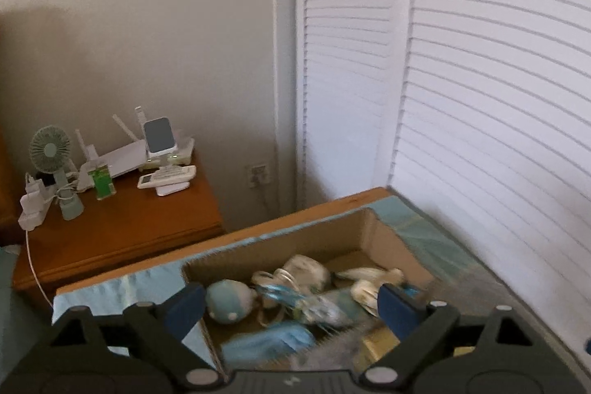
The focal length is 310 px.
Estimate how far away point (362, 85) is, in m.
0.59
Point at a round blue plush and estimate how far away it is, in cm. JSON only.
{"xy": [228, 300], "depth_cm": 28.1}
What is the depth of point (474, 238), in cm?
39.5
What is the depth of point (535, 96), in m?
0.24
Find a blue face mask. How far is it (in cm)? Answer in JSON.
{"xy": [269, 343], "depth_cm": 24.9}
